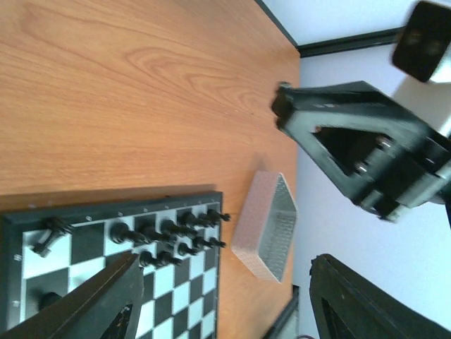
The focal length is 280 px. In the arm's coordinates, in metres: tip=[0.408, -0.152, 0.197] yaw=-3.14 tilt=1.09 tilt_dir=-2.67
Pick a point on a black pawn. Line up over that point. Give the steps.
Black pawn: at (58, 227)
Going straight down, the gripper lands at: (9, 221)
Error right in the picture ≈ 0.026 m
Error up in the picture ≈ -0.008 m
Picture right, in the arm's axes = (cos(yaw), sin(yaw)) = (cos(-3.14), sin(-3.14)) = (-1.000, -0.002)
Picture up, in the arm's axes = (-sin(yaw), cos(yaw)) = (0.002, -1.000)
Move = error right × picture right + error up × picture up = 0.026 × (-1.000, -0.002) + (-0.008) × (0.002, -1.000) = (-0.026, 0.008) m
Goal = tip + move = (0.408, -0.152) + (-0.026, 0.008) = (0.382, -0.144) m
Distance to move = √((-0.026)² + 0.008²) = 0.027 m
Lined up to begin with (within 0.02 m)? 0.027 ≥ 0.02, so no
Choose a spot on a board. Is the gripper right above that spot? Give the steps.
Board: at (179, 307)
Going straight down, the gripper lands at: (9, 221)
Error right in the picture ≈ 0.177 m
Error up in the picture ≈ -0.137 m
Picture right, in the arm's axes = (cos(yaw), sin(yaw)) = (cos(-3.14), sin(-3.14)) = (-1.000, -0.002)
Picture up, in the arm's axes = (-sin(yaw), cos(yaw)) = (0.002, -1.000)
Move = error right × picture right + error up × picture up = 0.177 × (-1.000, -0.002) + (-0.137) × (0.002, -1.000) = (-0.177, 0.137) m
Goal = tip + move = (0.408, -0.152) + (-0.177, 0.137) = (0.231, -0.015) m
Distance to move = √((-0.177)² + 0.137²) = 0.224 m
Lined up (within 0.02 m)? 0.224 ≥ 0.02, so no
